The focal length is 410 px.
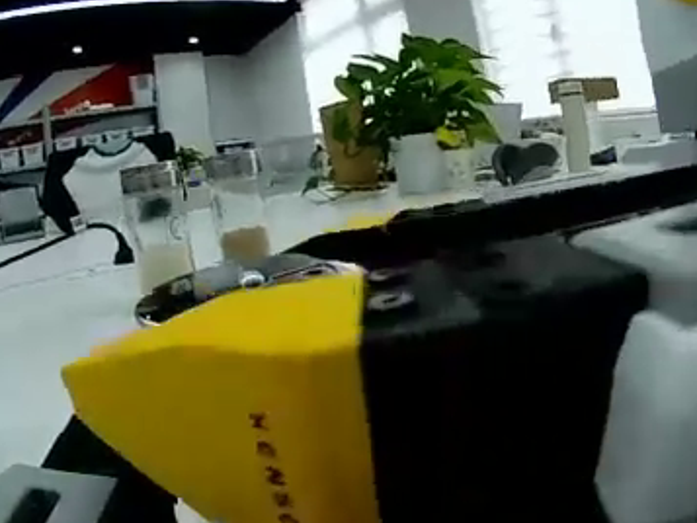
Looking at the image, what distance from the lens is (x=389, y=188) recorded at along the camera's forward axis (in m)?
1.057

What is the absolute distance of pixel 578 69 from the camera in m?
1.849

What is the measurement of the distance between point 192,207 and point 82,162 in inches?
65.62

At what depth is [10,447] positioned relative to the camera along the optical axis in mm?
128

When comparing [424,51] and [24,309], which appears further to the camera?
[424,51]

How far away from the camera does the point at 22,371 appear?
201mm

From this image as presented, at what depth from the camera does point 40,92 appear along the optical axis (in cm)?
377.9

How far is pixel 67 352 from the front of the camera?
0.236 m

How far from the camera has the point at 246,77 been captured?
5073 millimetres

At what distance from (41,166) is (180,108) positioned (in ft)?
6.356

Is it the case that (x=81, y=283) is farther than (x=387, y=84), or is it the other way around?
(x=387, y=84)

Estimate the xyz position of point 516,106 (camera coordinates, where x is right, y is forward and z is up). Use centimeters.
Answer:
(61.3, 129.7, 52.1)

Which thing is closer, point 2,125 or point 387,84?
point 387,84

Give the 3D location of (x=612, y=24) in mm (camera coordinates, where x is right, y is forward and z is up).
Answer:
(1469, 1577, 1150)

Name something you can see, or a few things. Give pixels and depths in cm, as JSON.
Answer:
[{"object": "potted plant", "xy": [405, 104], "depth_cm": 83.1}]

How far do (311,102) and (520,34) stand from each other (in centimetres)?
258.3

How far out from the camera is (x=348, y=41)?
3.377 metres

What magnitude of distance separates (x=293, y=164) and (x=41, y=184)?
11.678 ft
